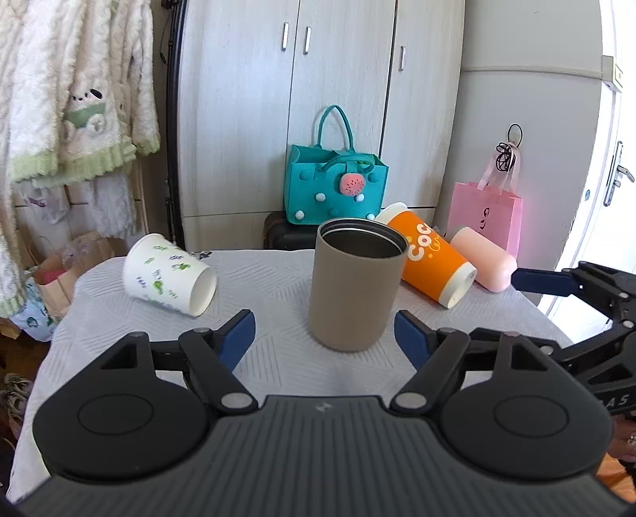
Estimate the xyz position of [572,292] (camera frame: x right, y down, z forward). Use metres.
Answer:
(0.187, 0.034, 0.160)

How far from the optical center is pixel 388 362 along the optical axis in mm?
248

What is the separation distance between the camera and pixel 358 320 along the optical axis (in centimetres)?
23.4

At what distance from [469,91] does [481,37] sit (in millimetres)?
258

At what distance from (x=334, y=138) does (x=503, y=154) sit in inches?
23.01

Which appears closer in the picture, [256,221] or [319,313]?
[319,313]

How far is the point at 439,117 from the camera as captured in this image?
3.457 ft

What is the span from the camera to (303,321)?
0.947 feet

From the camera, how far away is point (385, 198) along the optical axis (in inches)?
44.92

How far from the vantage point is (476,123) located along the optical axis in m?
0.996

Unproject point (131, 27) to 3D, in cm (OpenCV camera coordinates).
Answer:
(-49.6, -57.2, 49.0)

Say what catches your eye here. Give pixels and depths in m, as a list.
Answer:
- pink rounded tumbler (483, 259): 0.364 m
- counter (274, 358): 0.240 m
- orange paper cup (431, 259): 0.323 m
- tan cylindrical metal cup (355, 286): 0.218 m

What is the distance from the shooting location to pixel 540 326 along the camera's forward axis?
30.4 centimetres

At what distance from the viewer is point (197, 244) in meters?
0.963

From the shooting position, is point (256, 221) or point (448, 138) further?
point (448, 138)

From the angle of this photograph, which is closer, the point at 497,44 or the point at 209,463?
the point at 209,463

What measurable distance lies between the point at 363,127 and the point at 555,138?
0.657 metres

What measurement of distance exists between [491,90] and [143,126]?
3.909 ft
